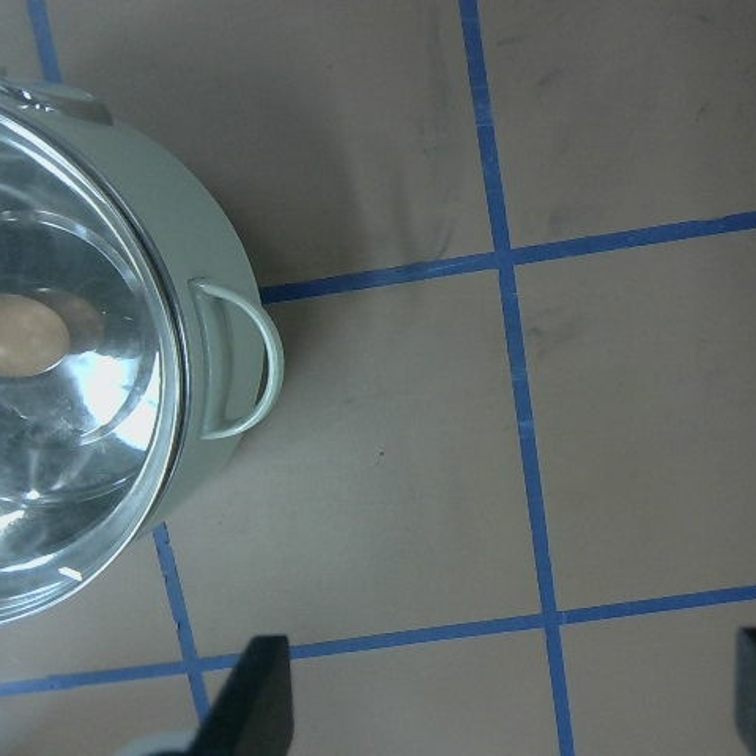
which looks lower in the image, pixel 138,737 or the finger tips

pixel 138,737

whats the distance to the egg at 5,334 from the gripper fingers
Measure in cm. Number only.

33.1

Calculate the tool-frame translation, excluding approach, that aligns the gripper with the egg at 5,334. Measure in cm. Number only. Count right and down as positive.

-24.1, -6.1

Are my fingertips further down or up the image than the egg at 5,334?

down

